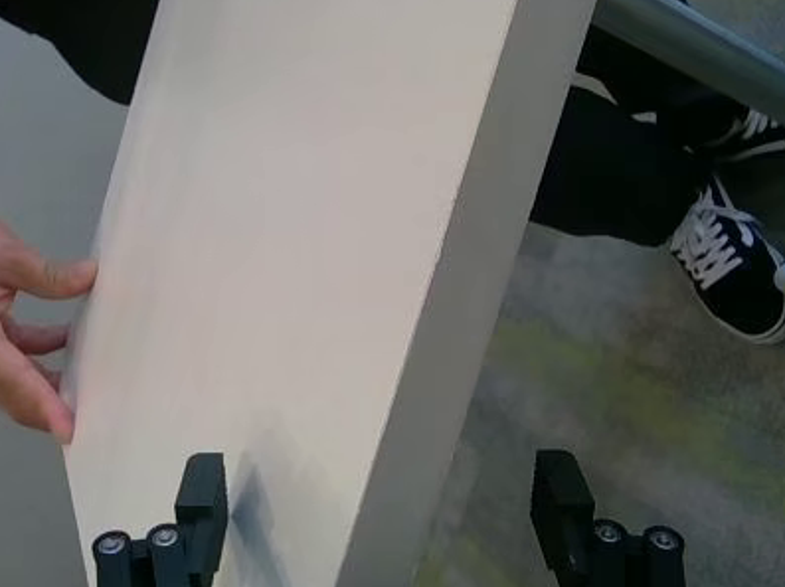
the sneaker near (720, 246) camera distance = 90.4 cm.
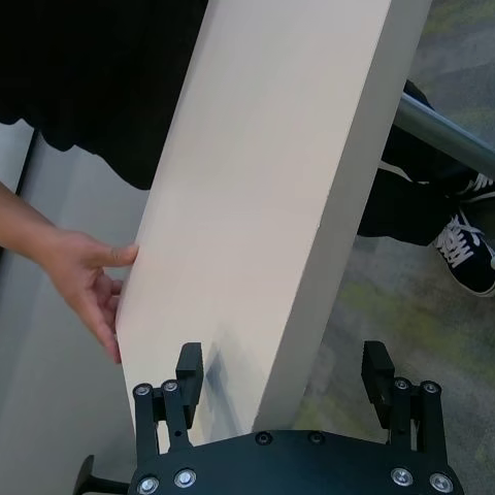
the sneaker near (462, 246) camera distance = 90.5 cm.
